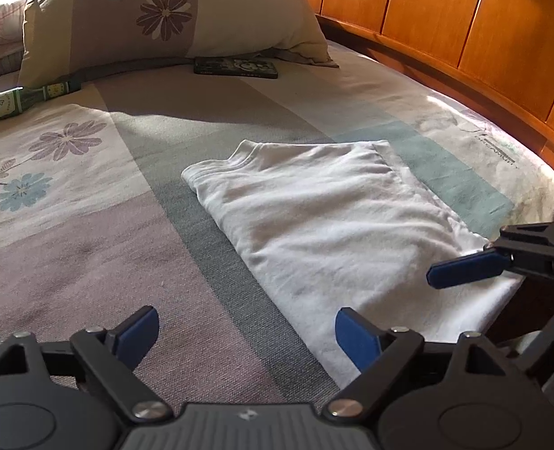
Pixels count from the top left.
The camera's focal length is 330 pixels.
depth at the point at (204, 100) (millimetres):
476
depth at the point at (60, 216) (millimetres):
269
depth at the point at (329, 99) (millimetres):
541
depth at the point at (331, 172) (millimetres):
346
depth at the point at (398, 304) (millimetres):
231
